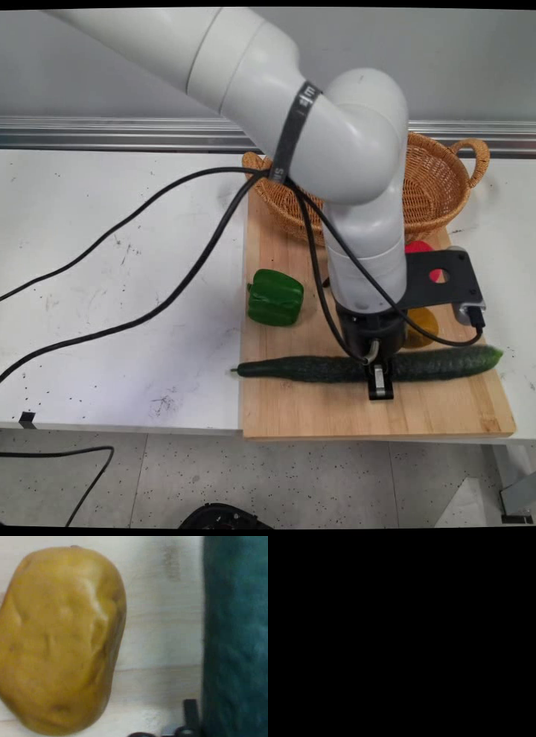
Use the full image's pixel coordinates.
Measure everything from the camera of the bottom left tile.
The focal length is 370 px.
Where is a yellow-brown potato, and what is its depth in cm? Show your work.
Pixel: (58, 637)
Edge pixels: (35, 731), (75, 546)
Size in the image = sqrt((75 - 35)**2 + (731 - 546)**2) = 189 px
True size ~ 9.1 cm
Depth = focal length * true size / size in the image = 370 * 9.1 / 189 = 17.8 cm
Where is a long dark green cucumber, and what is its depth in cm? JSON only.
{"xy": [250, 629], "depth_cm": 12.3}
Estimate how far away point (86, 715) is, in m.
0.181
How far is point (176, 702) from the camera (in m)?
0.219
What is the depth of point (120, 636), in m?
0.203
